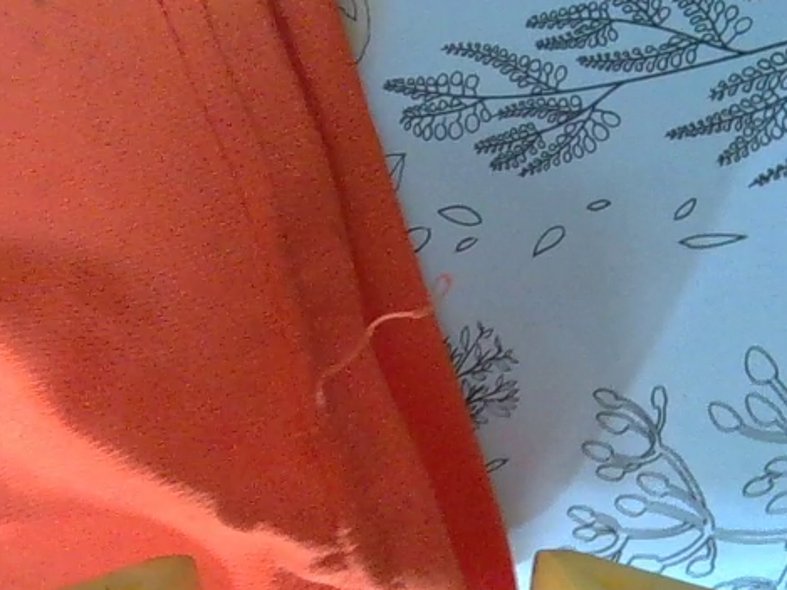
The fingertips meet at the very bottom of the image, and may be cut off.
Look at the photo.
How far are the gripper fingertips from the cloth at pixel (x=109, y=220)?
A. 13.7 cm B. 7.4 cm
B.
